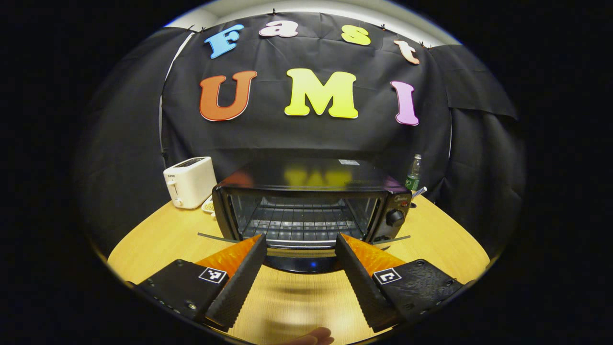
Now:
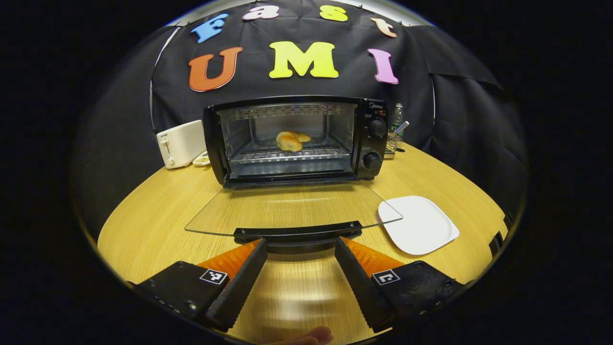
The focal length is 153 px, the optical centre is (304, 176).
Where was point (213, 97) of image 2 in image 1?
[225, 129]
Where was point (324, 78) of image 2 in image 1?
[343, 119]
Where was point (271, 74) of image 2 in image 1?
[286, 110]
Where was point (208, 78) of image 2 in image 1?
[220, 106]
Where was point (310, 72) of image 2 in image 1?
[329, 110]
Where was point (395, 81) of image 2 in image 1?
[416, 122]
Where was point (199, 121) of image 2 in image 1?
[208, 159]
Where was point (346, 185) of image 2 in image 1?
hidden
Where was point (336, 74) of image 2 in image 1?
[355, 115]
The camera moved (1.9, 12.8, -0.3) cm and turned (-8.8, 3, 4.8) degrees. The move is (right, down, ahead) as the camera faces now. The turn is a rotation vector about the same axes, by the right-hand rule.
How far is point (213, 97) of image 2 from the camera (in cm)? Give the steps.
Same point in image 1: (225, 129)
Lens distortion: too large to triangulate
Estimated depth ~ 52.8 cm
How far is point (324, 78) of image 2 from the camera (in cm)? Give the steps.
Same point in image 1: (343, 119)
Lens distortion: too large to triangulate
Estimated depth ~ 56.3 cm
